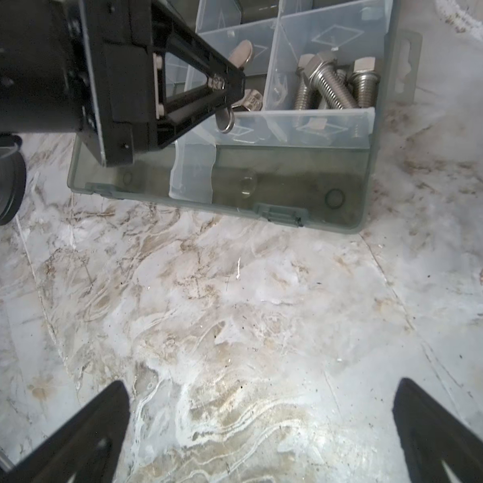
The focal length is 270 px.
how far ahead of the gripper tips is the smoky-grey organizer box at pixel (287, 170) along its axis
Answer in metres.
0.172 m.

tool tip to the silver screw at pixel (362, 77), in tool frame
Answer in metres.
Right 0.071 m, up 0.098 m, forward 0.160 m.

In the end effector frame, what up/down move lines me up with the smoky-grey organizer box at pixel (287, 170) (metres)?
Up 0.034 m.

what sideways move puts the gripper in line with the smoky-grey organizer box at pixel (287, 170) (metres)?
Right 0.020 m.

